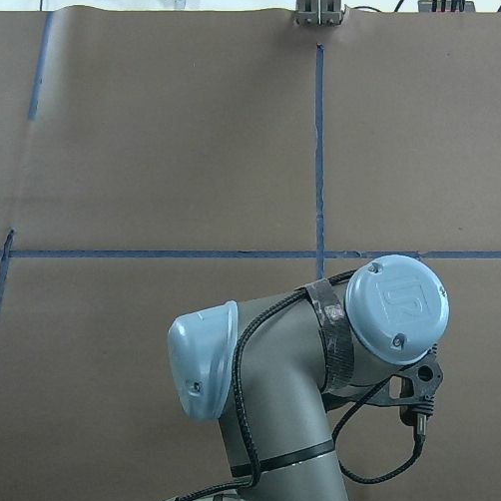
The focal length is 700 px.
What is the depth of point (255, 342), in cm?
46.5
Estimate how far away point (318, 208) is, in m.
0.927
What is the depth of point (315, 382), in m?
0.488
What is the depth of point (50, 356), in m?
0.849
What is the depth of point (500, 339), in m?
0.861
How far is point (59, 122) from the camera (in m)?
0.967
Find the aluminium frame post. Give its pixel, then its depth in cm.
(317, 1), 99.1 cm
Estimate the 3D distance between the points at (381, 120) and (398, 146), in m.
0.050
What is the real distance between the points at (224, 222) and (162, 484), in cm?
34.5
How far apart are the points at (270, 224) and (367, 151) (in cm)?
17.2
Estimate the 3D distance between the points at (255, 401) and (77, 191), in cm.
60.0
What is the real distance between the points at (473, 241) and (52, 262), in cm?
54.1
